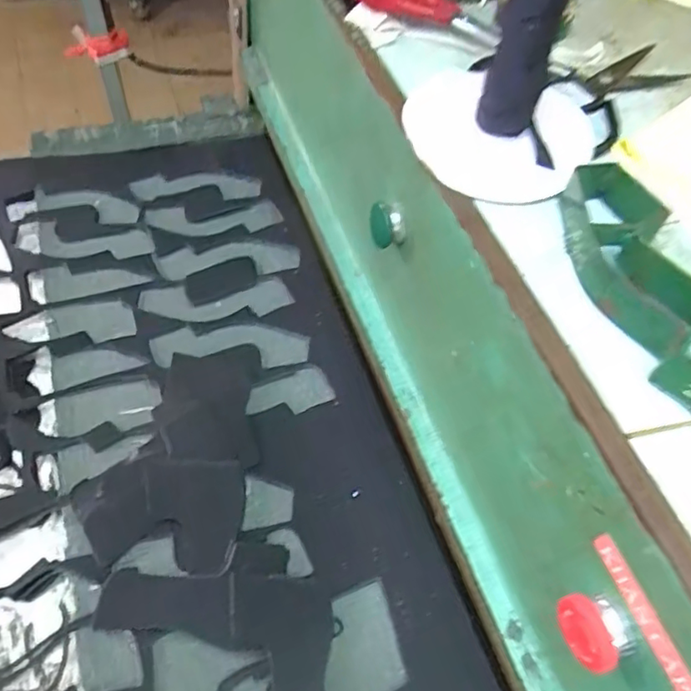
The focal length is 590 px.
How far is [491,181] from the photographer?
395mm

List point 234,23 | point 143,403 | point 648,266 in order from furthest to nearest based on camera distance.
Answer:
1. point 234,23
2. point 143,403
3. point 648,266

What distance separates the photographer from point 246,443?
598mm

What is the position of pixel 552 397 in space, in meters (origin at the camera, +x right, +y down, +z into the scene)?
(0.117, 0.029, 0.332)

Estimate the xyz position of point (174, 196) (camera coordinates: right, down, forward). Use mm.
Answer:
(-232, -202, 795)

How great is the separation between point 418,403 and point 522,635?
0.198 metres

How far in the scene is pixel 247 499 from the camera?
1.878 ft

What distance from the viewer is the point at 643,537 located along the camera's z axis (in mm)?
288

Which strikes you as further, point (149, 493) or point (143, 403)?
point (143, 403)

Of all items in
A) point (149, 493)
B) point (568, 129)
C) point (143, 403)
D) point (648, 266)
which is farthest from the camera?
point (143, 403)

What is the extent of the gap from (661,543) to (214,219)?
0.635m

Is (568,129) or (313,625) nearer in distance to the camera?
(568,129)

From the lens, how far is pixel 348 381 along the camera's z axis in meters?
0.635

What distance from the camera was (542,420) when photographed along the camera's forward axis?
1.138ft

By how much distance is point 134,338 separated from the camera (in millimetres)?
660

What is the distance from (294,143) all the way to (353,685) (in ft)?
1.888

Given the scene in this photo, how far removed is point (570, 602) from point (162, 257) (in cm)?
59.2

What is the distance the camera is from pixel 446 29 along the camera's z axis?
1.597 ft

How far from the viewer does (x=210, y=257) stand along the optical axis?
733mm

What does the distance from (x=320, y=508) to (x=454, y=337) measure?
23.1 centimetres

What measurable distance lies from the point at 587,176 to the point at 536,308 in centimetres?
10.2

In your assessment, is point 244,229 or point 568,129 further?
point 244,229

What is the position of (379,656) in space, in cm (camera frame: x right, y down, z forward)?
(2.9, 26.8, 50.6)
